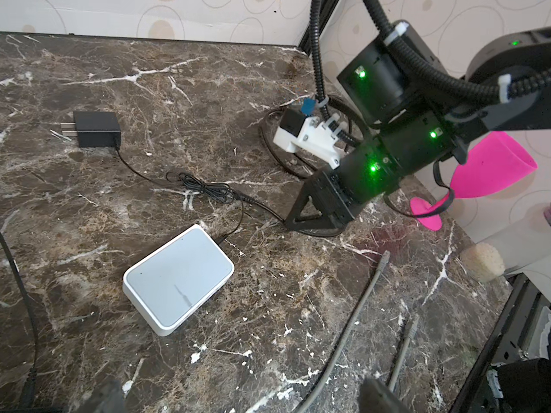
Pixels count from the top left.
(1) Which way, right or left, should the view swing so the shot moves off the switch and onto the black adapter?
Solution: Left.
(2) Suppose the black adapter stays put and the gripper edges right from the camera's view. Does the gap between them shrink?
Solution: No.
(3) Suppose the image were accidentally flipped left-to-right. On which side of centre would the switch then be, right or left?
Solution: Right.
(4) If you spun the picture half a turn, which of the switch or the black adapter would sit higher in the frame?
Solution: The switch.
